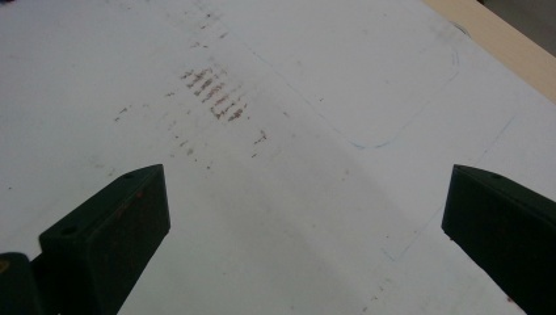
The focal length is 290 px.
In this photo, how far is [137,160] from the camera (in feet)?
0.822

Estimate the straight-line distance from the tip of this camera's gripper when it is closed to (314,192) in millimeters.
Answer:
144

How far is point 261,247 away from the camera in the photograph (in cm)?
23.4

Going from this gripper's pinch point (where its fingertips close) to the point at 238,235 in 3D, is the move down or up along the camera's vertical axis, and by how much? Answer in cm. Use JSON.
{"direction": "down", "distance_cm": 5.6}

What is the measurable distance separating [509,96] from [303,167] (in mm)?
241

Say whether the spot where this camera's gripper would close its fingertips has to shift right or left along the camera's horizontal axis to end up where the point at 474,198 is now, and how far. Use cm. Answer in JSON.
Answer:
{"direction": "right", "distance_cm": 4.7}

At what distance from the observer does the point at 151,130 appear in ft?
0.856

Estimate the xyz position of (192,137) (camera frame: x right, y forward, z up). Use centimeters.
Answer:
(-7.8, 26.2, 1.9)

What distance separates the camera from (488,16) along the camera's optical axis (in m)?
0.353

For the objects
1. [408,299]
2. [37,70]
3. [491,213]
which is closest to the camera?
[491,213]

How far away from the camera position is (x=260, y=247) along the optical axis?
0.767 feet

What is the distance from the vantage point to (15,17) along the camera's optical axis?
11.47 inches

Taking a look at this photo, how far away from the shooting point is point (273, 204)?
0.247 meters

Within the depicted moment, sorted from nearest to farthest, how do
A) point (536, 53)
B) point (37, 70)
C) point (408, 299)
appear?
point (408, 299)
point (37, 70)
point (536, 53)

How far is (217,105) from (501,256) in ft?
0.800

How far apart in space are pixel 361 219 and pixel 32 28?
375 millimetres

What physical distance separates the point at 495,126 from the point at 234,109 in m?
0.265

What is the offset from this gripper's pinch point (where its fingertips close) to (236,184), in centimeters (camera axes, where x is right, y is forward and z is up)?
(-4.4, 13.7, -1.5)

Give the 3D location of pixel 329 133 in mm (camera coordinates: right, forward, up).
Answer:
(51, 272, 24)

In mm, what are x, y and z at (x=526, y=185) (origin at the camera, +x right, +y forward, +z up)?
(238, 269, -26)

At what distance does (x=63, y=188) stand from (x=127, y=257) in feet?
0.728

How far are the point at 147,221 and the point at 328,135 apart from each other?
215 millimetres

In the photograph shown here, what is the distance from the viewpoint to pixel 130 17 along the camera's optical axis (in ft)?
0.989

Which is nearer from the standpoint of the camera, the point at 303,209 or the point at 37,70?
the point at 303,209

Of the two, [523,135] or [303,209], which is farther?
[523,135]

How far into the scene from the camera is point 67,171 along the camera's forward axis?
0.243 metres

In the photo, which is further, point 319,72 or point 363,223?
point 319,72
